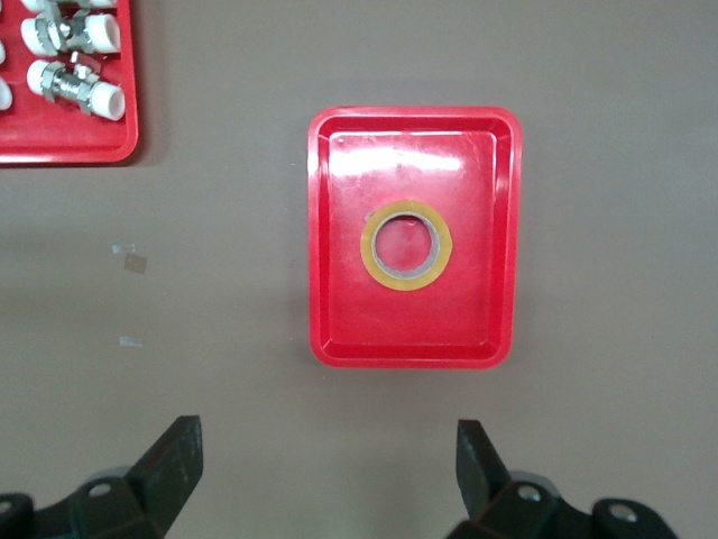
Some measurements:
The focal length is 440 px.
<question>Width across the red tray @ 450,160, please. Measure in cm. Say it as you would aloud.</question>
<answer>twenty-six centimetres</answer>
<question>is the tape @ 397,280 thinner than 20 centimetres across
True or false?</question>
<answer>true</answer>
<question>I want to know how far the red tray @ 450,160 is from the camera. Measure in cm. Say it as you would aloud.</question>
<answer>fifty-six centimetres</answer>
